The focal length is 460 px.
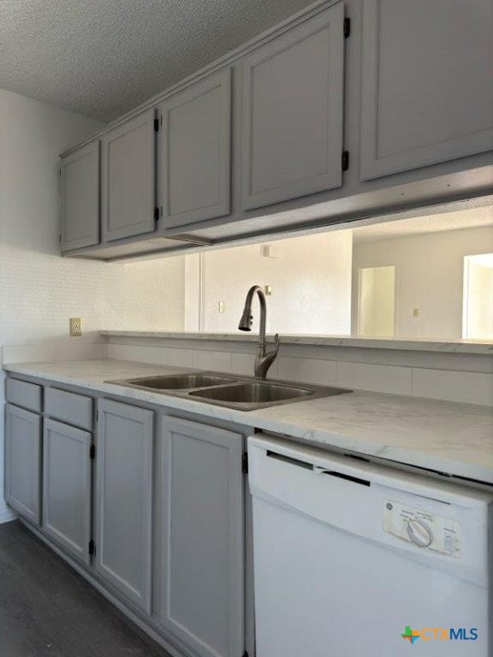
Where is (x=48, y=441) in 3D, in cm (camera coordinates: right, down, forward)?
(-93, 53, 218)

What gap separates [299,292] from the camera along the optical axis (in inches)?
180

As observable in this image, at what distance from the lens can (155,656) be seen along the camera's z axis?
5.14 feet

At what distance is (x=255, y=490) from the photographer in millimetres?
1191

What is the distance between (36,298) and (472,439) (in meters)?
2.44

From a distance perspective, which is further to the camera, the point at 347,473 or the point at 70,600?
the point at 70,600

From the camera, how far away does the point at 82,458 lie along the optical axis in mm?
1939

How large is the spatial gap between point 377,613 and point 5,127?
9.45 ft

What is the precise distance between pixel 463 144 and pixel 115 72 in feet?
6.35

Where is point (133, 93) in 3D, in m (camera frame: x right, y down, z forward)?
(-0.64, -1.33, 2.62)

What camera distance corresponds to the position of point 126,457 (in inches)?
67.0

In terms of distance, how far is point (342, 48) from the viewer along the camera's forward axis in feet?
4.59

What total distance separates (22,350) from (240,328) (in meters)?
1.50

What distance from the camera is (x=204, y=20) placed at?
2.00 meters

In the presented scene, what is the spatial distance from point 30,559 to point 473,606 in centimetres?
206

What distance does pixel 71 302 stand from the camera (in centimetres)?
283

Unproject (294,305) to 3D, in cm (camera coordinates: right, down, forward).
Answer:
(47, -22, 452)

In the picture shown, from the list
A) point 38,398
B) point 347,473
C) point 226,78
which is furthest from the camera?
point 38,398

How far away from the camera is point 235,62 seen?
1.73m

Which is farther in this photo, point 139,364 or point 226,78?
point 139,364

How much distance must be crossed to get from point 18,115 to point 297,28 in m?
1.87

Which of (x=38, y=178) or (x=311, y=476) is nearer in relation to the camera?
(x=311, y=476)

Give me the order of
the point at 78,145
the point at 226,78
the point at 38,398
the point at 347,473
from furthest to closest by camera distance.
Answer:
the point at 78,145 > the point at 38,398 > the point at 226,78 > the point at 347,473
